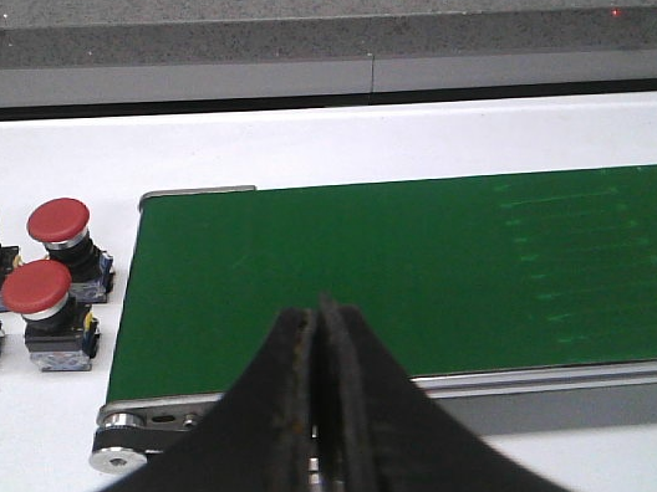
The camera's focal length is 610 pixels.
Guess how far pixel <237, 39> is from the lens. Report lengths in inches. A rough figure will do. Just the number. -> 21
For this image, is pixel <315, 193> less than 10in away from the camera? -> No.
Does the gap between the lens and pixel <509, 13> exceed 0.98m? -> No.
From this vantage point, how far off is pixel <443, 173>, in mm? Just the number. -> 528
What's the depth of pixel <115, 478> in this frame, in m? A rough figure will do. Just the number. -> 0.36
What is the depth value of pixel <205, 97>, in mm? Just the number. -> 587
